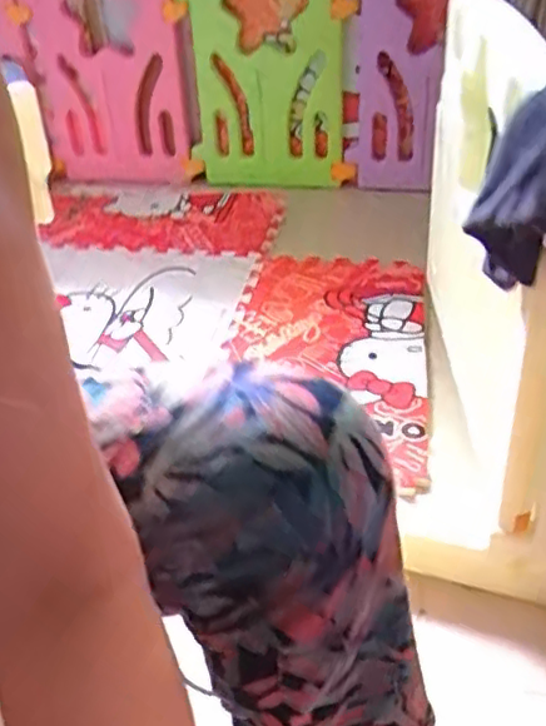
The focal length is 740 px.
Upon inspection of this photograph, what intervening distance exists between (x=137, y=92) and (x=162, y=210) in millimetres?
330

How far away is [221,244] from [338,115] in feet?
1.40

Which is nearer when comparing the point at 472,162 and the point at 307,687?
the point at 307,687

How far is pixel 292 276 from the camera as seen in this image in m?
1.40

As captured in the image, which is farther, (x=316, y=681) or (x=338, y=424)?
(x=316, y=681)

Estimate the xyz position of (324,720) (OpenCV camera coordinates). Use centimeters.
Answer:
(3.3, 22.9, 48.5)

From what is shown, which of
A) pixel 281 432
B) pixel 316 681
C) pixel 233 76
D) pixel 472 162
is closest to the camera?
pixel 281 432

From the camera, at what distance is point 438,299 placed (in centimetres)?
108.5

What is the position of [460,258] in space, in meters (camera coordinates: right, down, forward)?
(0.253, -0.141, 1.006)

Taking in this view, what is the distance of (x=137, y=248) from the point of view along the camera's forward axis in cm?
153.9

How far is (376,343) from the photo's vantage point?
1.24 m

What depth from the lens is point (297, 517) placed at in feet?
1.15

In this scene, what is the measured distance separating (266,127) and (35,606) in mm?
1560

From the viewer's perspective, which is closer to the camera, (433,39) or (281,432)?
(281,432)

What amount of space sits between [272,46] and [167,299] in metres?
0.67

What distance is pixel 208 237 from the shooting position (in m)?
1.54

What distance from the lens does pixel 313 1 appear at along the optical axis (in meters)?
1.55

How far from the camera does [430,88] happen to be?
1.40 metres

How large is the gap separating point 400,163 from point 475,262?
729mm

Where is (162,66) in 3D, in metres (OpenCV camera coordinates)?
(-0.260, -0.695, 1.720)

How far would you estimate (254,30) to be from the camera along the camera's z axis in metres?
1.61

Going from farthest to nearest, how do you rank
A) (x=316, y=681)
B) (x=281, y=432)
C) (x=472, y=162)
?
1. (x=472, y=162)
2. (x=316, y=681)
3. (x=281, y=432)

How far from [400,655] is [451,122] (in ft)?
2.29
